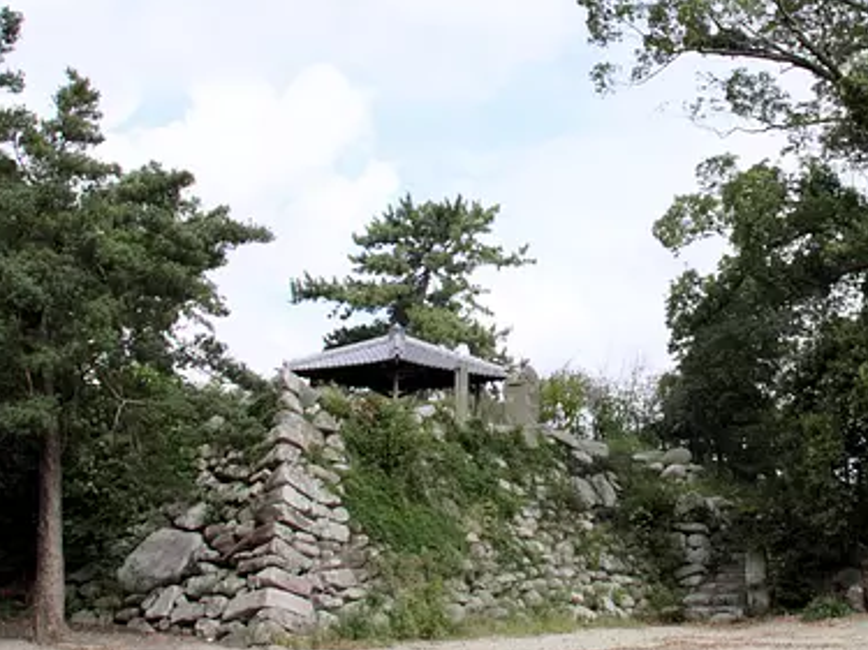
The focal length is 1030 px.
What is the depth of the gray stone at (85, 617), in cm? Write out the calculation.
Edges: (70, 617), (105, 620)
Physical size: about 37.2 cm
Apparent size = sqrt((105 - 70)^2 + (620 - 617)^2) = 35 px
Distance = focal length * physical size / apparent size = 1030 * 37.2 / 35 = 1094.7 cm
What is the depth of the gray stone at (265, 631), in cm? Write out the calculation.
Edges: (249, 632), (286, 632)
Physical size: about 35.4 cm
Apparent size = 286 - 249 = 37 px
Distance = focal length * physical size / apparent size = 1030 * 35.4 / 37 = 985.5 cm
